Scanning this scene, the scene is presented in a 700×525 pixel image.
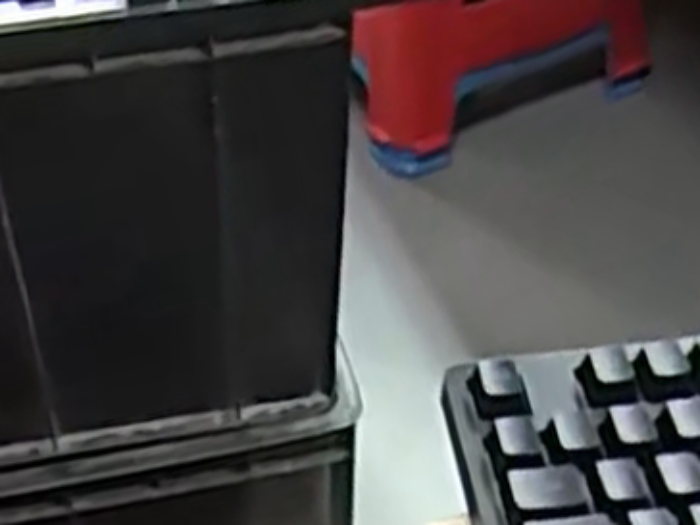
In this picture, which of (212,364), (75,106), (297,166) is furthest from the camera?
(212,364)

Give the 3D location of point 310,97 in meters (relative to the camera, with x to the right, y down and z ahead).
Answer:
(-0.022, -0.091, 0.743)

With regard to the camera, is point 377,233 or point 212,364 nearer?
point 212,364

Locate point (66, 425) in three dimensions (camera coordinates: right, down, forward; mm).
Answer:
(-192, 111, 912)

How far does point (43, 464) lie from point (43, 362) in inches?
3.19

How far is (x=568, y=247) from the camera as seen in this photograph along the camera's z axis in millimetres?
1977

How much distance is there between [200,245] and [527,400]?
39.6cm

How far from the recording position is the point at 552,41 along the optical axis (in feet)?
5.596

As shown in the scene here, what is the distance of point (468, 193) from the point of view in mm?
1874

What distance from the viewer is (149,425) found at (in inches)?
36.32

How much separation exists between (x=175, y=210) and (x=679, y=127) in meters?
1.214

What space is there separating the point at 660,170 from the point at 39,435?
1.219 m

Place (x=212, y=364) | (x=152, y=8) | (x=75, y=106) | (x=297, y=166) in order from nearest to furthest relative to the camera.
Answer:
(x=152, y=8)
(x=75, y=106)
(x=297, y=166)
(x=212, y=364)

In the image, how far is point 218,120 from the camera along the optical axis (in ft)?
2.452

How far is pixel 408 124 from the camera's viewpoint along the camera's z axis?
5.720 feet

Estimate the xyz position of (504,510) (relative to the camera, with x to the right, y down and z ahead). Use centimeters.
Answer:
(4.9, 8.1, 46.2)

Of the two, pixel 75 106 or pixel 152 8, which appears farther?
pixel 75 106

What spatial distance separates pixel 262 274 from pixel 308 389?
107 millimetres

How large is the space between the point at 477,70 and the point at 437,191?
22.2 cm

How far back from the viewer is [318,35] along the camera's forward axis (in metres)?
0.696

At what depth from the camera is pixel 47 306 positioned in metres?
0.844

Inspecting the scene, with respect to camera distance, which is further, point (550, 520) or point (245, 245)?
point (245, 245)

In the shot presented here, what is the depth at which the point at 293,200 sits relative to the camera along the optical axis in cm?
81.7
